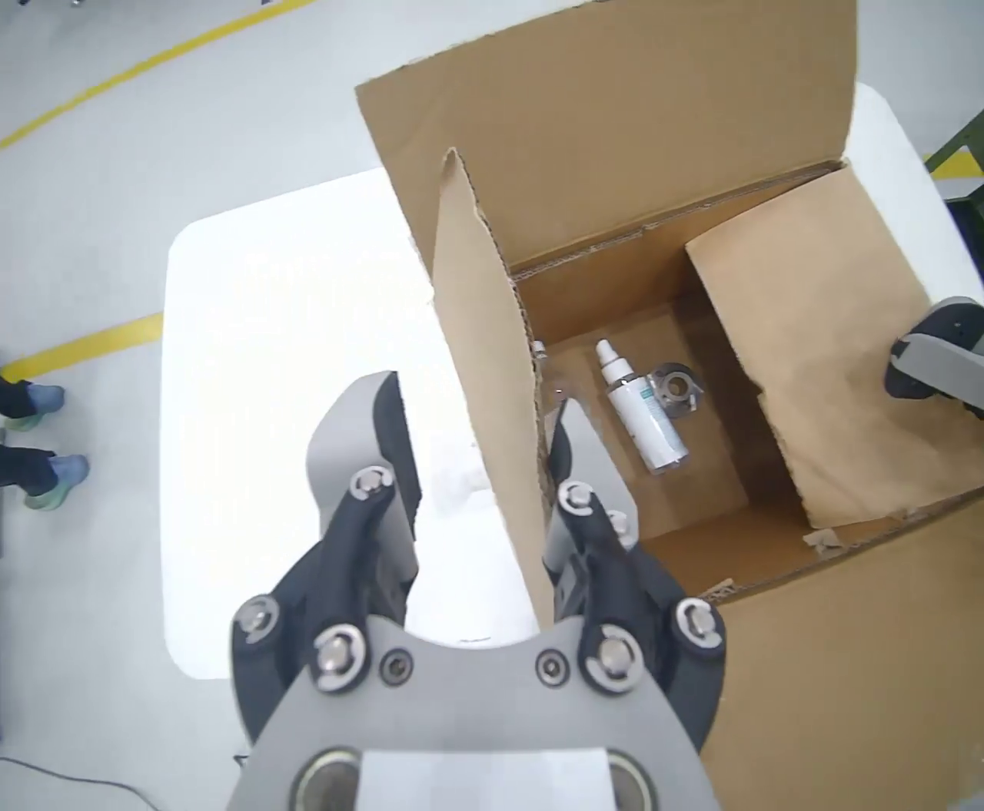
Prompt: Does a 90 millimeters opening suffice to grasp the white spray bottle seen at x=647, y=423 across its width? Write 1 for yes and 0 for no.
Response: 1

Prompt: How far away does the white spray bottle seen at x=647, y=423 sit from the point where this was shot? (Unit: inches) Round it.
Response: Around 13 inches.

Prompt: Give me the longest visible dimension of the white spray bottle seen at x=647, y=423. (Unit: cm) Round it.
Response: Probably 13 centimeters.

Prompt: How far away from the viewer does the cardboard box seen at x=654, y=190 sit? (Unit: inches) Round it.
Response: Approximately 9 inches.

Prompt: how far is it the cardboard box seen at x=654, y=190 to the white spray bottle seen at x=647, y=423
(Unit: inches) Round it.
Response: It comes to 7 inches.

